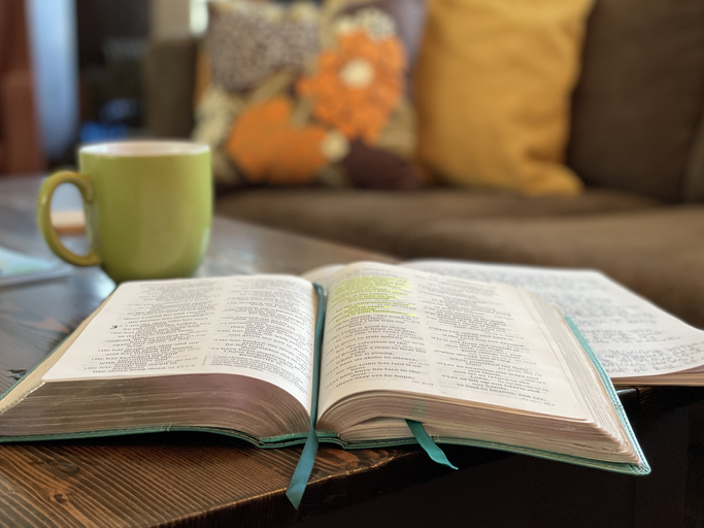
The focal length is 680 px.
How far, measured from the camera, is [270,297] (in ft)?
1.73

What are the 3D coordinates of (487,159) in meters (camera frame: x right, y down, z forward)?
(0.32, -0.25, 1.64)

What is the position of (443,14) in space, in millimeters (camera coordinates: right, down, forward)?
(234, -634, 1737)

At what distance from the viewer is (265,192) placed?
1.67 m

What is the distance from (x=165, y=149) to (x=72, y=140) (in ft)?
8.42

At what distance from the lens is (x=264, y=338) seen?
46 cm

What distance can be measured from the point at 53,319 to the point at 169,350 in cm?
24

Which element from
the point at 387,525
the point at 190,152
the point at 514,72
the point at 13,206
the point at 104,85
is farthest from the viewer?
the point at 104,85

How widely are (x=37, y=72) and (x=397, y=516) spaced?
2865 millimetres

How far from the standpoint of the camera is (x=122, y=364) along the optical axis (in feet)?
1.41

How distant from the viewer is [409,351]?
1.46 ft

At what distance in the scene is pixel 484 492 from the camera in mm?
460

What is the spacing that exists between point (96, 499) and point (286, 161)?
133cm

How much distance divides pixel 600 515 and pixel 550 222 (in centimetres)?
84

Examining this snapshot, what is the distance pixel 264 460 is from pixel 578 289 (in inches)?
15.5

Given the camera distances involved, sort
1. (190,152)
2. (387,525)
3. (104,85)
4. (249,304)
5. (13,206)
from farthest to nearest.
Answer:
(104,85) → (13,206) → (190,152) → (249,304) → (387,525)

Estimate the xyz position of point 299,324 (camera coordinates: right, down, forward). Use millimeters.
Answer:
(-38, 44, 497)

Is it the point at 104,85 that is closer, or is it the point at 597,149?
the point at 597,149

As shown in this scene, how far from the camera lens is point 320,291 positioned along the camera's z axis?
583mm

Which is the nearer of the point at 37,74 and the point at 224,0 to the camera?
the point at 224,0

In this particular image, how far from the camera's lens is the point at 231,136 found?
1654 millimetres

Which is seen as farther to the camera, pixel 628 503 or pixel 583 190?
pixel 583 190

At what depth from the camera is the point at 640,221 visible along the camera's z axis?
1.27 m
